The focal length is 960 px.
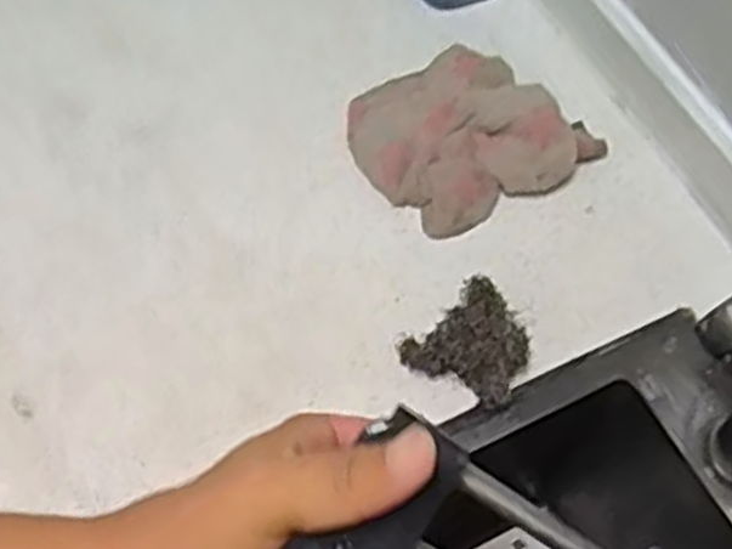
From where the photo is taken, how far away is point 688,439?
2.044ft

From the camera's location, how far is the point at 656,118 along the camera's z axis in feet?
2.46

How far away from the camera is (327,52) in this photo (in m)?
0.73

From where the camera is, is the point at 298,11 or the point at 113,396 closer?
the point at 113,396

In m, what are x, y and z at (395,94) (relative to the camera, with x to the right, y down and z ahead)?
(0.022, -0.133, 0.711)

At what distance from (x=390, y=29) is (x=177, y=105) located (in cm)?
17.9

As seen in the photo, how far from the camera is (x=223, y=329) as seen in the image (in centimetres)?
61.1

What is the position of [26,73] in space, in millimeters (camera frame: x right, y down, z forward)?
(-248, -147, 701)

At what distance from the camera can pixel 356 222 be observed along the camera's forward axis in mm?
660

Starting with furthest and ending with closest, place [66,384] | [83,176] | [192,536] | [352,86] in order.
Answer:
[352,86], [83,176], [66,384], [192,536]

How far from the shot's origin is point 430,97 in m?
0.70

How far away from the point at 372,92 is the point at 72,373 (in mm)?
298

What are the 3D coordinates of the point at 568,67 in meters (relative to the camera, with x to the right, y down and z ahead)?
(0.162, -0.166, 0.769)

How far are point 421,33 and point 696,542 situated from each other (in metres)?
0.42

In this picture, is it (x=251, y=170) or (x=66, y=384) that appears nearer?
(x=66, y=384)

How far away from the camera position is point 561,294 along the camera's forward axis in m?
0.65

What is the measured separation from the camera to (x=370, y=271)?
639mm

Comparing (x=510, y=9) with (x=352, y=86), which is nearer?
(x=352, y=86)

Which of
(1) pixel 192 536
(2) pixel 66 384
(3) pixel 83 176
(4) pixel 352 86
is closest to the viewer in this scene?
(1) pixel 192 536

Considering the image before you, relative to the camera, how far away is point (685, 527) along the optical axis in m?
0.63

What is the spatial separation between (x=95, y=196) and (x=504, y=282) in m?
0.28

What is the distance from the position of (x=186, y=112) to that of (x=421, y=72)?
0.18 metres

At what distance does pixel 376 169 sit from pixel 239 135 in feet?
0.34
